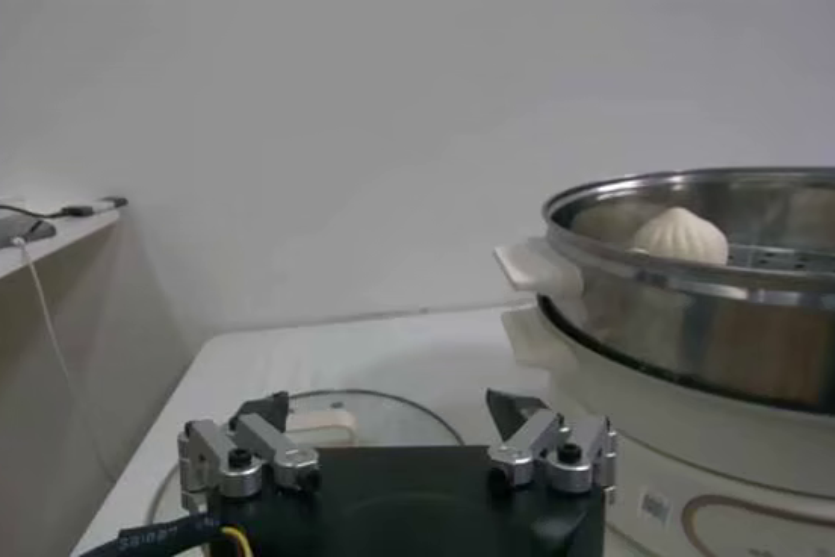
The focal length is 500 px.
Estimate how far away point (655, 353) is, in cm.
28.9
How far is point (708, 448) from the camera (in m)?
0.285
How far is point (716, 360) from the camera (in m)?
0.264
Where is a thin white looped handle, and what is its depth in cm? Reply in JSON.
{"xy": [542, 271], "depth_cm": 34.1}
